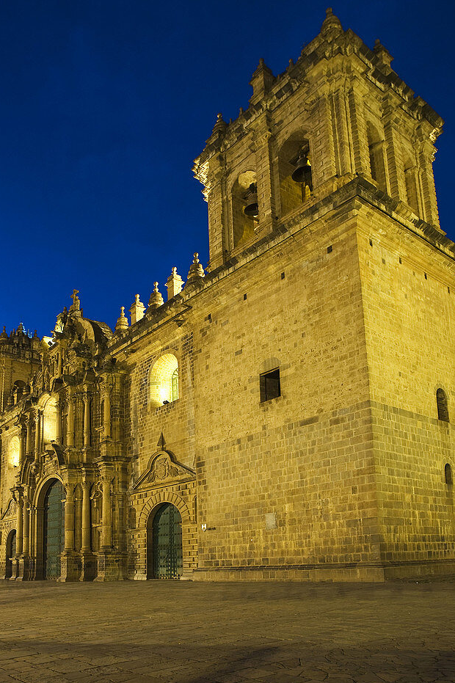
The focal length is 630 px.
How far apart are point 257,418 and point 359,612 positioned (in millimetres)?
9122

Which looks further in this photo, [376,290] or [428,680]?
[376,290]

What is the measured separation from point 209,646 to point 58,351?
24.3 metres

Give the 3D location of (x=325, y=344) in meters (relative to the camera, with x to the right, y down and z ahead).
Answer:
(2.29, 0.07, 14.78)

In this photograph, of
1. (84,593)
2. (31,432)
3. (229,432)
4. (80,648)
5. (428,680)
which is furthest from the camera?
(31,432)

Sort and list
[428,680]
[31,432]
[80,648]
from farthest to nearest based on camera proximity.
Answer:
[31,432], [80,648], [428,680]

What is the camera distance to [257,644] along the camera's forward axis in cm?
541

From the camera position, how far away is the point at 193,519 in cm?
1858

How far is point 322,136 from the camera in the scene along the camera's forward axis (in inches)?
646

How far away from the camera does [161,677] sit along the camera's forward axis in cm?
424

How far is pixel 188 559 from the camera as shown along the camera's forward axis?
18392 millimetres

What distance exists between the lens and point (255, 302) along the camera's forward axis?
56.6 feet

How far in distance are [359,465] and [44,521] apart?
19.1 meters

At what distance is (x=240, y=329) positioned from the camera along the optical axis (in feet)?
58.0

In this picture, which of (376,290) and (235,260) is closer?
(376,290)

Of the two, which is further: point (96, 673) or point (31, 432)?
point (31, 432)

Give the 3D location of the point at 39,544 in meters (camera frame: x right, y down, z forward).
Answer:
(-8.31, 8.97, 27.75)

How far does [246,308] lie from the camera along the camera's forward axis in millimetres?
17585

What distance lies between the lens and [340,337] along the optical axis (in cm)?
1442

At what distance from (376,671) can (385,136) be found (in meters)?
16.5

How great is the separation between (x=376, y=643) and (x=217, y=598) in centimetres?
625

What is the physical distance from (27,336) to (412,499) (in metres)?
30.8

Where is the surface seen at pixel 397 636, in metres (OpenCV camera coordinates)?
(1.49, 2.59, 5.57)
